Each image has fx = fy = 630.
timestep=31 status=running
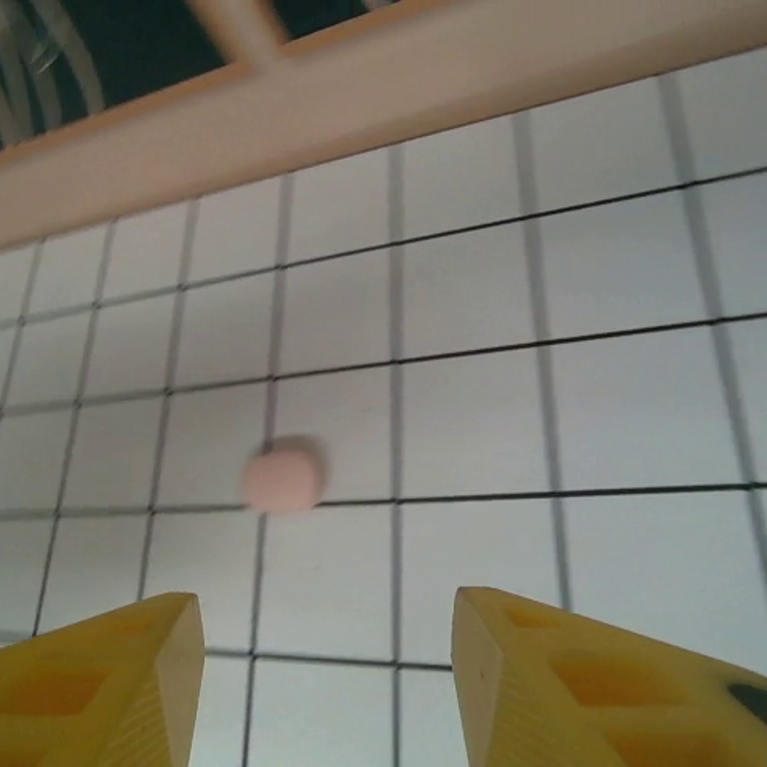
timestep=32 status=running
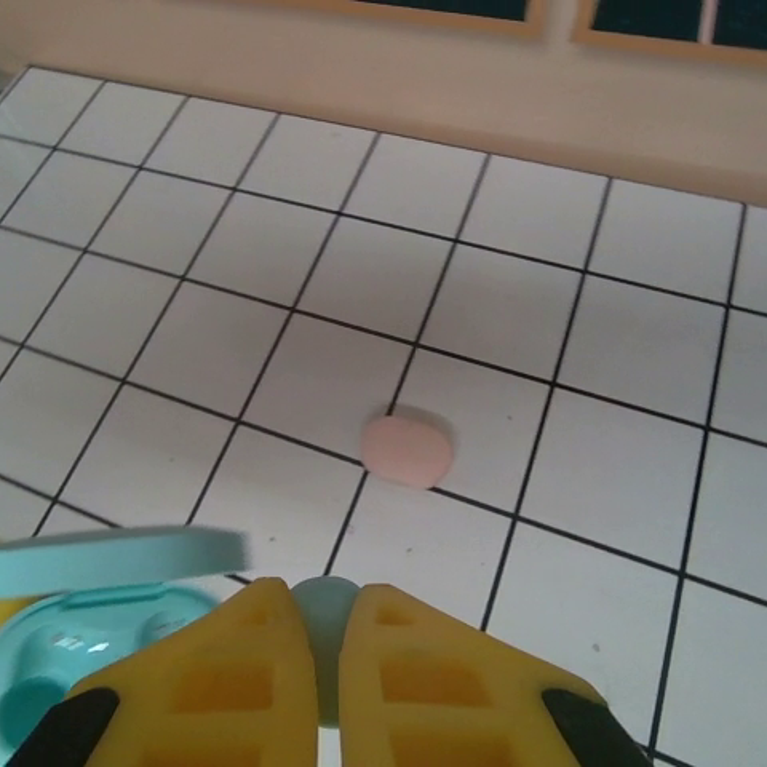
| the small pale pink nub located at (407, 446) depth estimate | 42.1 centimetres |
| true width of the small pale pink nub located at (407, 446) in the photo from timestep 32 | 6.2 centimetres |
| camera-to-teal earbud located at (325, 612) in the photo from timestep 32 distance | 8.1 centimetres |
